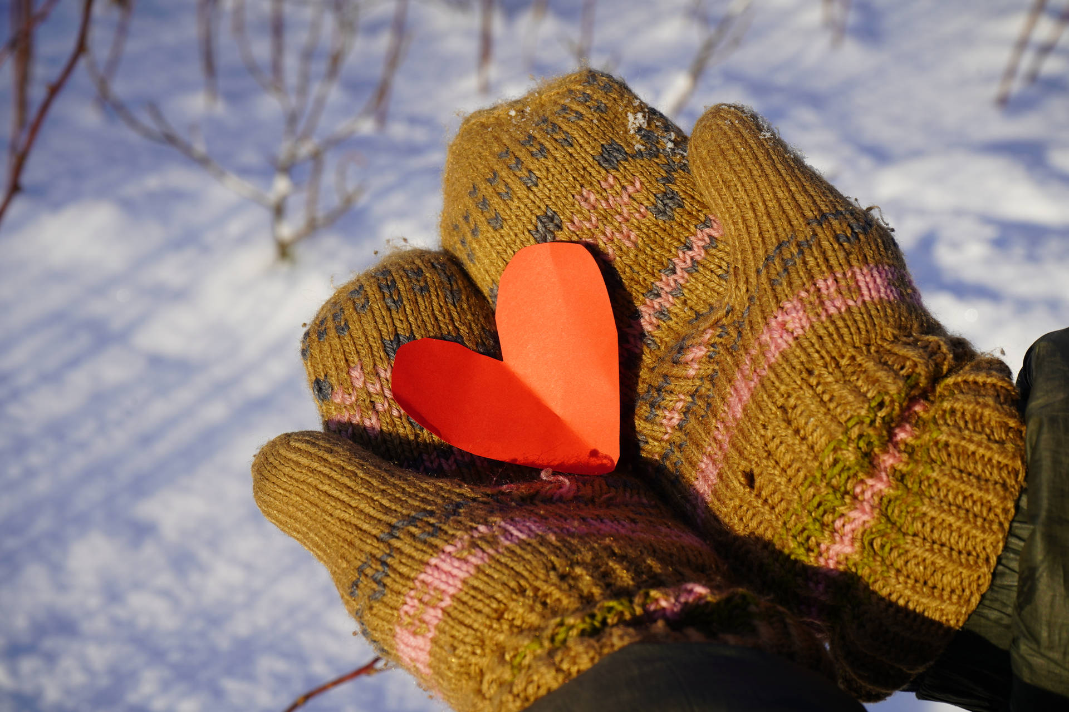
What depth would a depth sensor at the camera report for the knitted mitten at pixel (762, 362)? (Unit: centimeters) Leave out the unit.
26.4
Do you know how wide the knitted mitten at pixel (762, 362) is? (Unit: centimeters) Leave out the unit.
10.5
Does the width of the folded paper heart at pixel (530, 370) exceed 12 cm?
No
